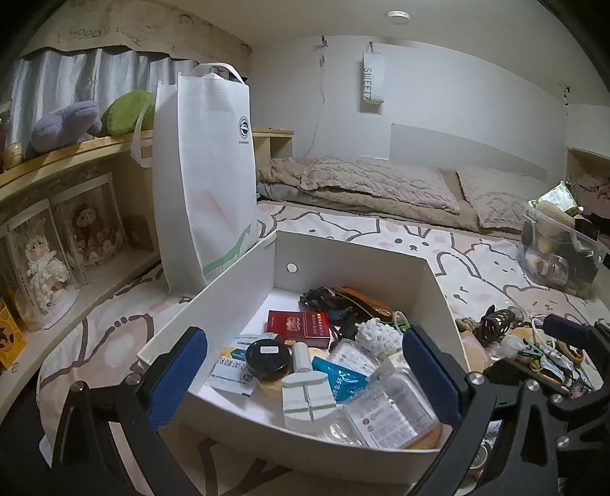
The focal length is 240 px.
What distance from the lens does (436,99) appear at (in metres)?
0.900

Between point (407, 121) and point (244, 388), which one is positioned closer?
point (244, 388)

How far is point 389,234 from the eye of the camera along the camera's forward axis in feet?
2.269

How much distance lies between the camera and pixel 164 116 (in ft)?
0.829

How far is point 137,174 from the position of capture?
38.0 centimetres

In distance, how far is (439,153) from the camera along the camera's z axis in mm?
1036

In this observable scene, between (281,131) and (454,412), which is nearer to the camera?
(454,412)

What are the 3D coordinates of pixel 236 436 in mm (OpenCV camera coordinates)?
(-51, 134, 138)

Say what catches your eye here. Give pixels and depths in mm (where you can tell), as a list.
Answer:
- wooden shelf [76, 149]
- white cardboard box [236, 275]: 286 mm
- red pack [299, 324]: 324 mm
- clear tub [561, 251]
- black round tin [266, 356]: 234 mm
- tall white tote bag [201, 183]: 327 mm

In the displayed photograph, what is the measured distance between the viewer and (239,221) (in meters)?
0.434

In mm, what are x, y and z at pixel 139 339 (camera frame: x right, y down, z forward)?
(-243, 117, 274)

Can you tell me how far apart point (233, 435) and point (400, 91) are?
1452mm

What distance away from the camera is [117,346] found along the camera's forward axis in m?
0.250

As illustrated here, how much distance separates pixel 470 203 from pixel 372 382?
102.6 cm

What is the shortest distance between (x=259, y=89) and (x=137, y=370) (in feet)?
4.895

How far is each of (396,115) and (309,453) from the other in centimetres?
138.6

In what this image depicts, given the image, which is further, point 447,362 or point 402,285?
point 402,285

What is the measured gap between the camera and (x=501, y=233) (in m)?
0.721
